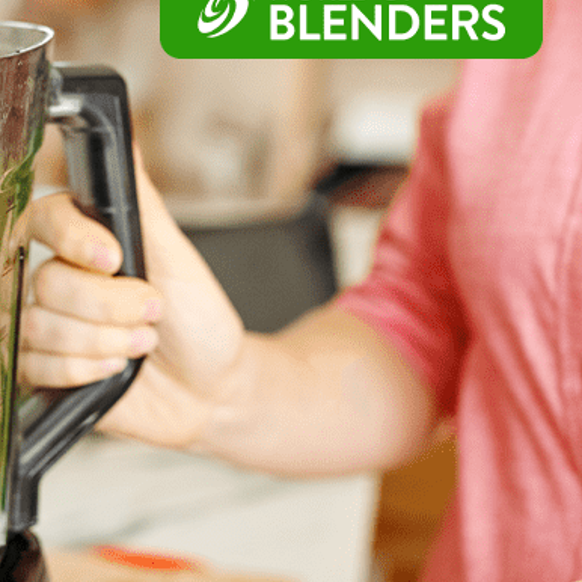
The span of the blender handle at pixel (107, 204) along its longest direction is 190 mm.
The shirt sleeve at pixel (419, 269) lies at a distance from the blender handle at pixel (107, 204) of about 276 mm.
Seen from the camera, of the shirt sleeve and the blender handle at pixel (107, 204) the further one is the shirt sleeve.
